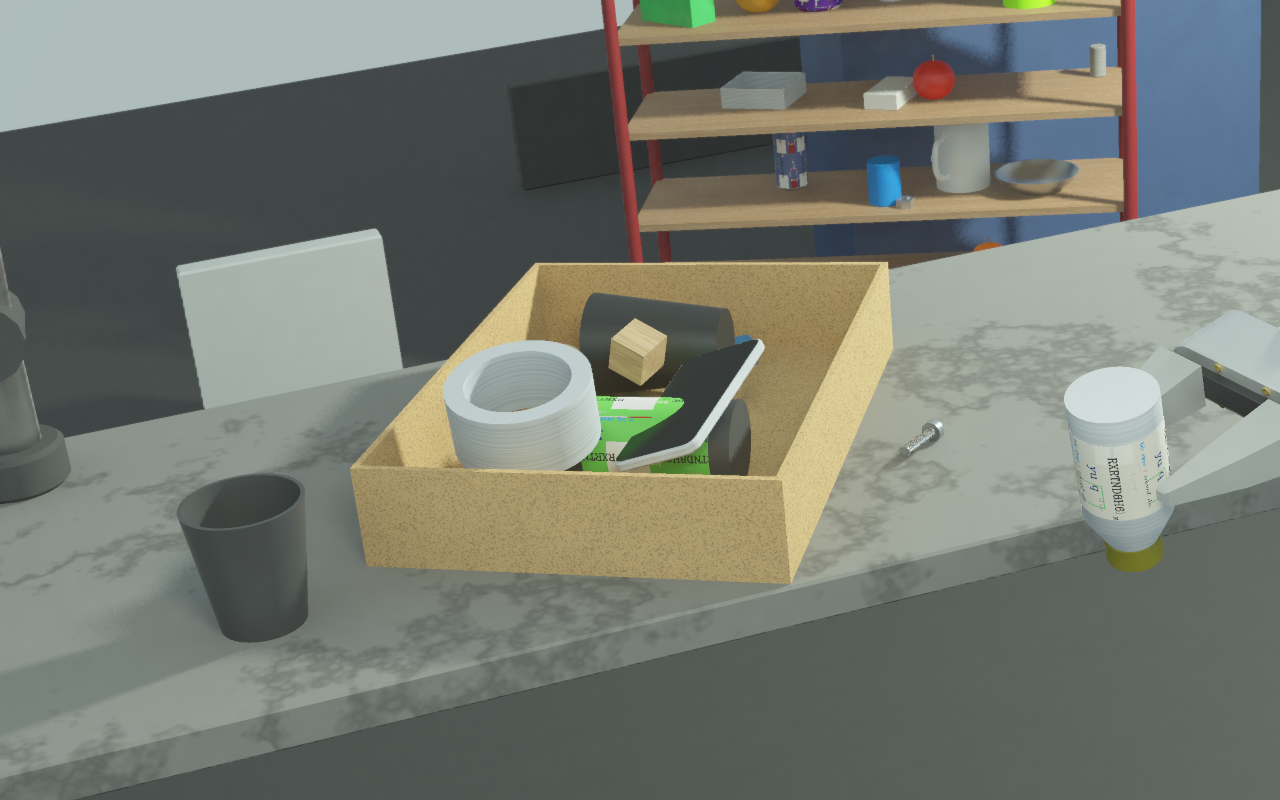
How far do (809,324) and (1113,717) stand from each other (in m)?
0.991

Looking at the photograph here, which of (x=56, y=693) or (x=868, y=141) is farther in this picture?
(x=868, y=141)

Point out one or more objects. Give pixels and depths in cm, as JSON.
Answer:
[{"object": "phone", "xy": [700, 406], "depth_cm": 147.2}, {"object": "block", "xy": [637, 351], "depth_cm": 158.6}]

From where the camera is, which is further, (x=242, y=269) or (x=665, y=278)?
(x=242, y=269)

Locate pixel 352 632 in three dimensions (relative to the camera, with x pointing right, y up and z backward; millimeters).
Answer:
(-187, -151, -1375)

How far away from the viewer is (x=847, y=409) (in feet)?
5.068

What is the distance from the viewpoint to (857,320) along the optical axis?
158.4cm

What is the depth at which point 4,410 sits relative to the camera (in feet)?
5.272

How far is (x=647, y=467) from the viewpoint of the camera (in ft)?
4.882

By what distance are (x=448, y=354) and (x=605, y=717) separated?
1.323 metres

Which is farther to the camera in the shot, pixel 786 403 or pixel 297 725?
pixel 786 403

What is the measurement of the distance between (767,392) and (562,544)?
1.016 feet

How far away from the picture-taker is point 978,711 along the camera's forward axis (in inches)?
100.49

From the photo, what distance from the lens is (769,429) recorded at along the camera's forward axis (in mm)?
1594

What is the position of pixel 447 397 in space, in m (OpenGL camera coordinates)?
(-0.132, 0.002, -1.452)

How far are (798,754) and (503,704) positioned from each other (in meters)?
0.403

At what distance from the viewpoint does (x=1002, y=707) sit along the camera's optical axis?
255.5 centimetres

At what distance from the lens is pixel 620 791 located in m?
2.474
